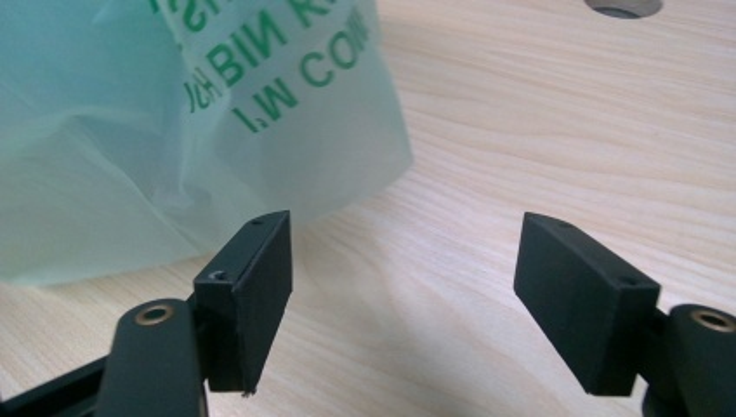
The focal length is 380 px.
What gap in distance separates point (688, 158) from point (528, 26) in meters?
0.131

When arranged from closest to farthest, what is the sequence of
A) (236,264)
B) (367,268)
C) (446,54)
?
(236,264)
(367,268)
(446,54)

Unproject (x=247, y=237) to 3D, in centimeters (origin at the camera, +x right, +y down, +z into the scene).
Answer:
(-2.7, 0.6, 8.5)

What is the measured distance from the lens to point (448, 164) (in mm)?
188

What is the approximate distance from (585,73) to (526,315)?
0.157m

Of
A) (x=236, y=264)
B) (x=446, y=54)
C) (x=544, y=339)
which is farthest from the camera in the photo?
(x=446, y=54)

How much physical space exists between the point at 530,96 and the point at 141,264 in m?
0.216

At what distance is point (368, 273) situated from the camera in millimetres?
158

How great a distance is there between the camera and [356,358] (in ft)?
0.456

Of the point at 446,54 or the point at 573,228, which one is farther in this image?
the point at 446,54

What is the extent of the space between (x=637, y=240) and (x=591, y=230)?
0.059 feet

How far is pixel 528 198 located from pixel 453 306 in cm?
6.4

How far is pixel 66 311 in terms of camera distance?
0.158 metres

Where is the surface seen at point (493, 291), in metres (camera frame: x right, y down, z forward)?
(0.050, 0.033, 0.149)

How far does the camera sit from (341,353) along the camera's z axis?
14.0 cm

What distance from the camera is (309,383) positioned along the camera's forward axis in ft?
0.443

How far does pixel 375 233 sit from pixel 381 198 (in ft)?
0.064

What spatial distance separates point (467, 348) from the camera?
5.42 inches

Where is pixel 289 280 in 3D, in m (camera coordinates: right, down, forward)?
(-0.021, 0.019, 0.100)

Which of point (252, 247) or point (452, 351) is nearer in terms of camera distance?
point (252, 247)

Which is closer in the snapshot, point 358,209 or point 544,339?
point 544,339

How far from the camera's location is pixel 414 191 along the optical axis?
18.0 centimetres

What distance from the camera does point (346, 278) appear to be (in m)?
0.158
